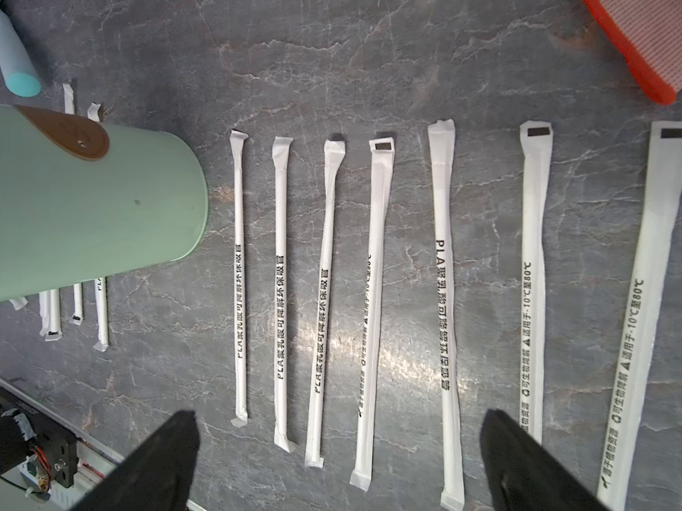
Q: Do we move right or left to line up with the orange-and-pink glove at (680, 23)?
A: Right.
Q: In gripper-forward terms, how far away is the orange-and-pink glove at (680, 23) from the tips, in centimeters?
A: Around 11.0 cm.
